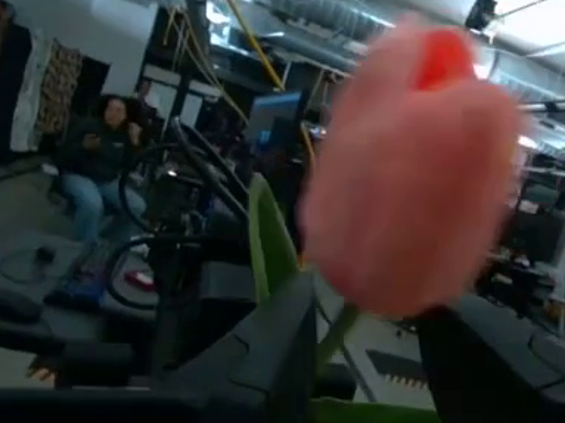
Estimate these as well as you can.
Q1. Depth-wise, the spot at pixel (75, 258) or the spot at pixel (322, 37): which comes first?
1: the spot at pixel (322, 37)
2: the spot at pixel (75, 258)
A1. 2

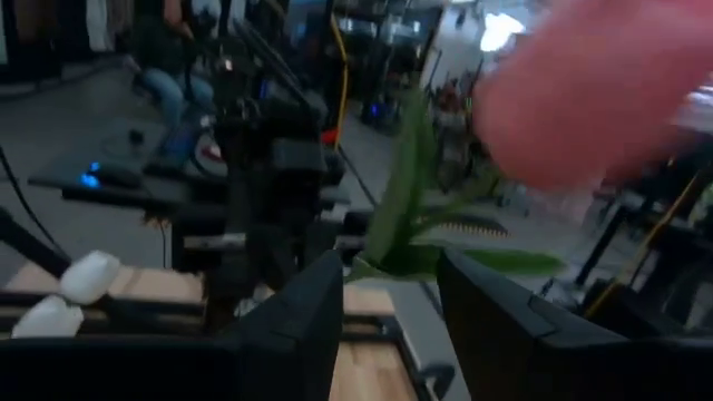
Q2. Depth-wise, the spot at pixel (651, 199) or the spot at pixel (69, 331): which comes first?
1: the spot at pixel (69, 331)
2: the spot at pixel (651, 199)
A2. 1

